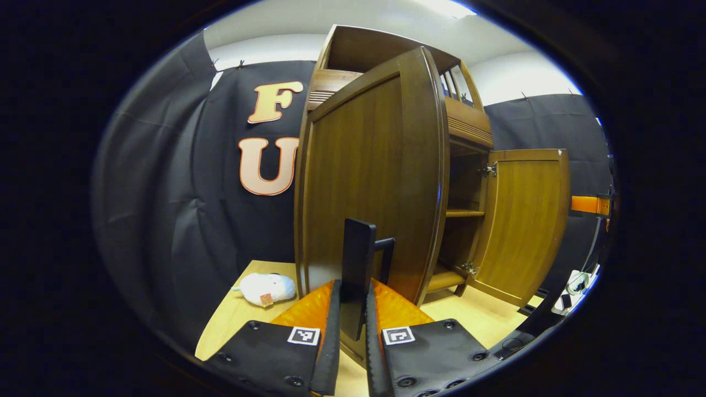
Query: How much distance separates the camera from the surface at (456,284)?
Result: Close to 46.0 centimetres.
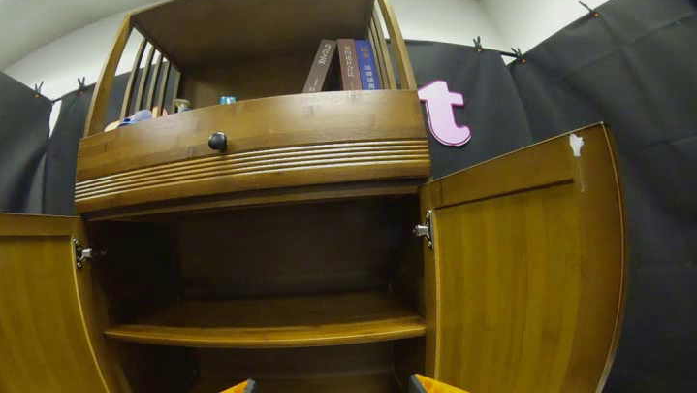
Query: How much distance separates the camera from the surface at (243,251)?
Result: Close to 77.6 centimetres.
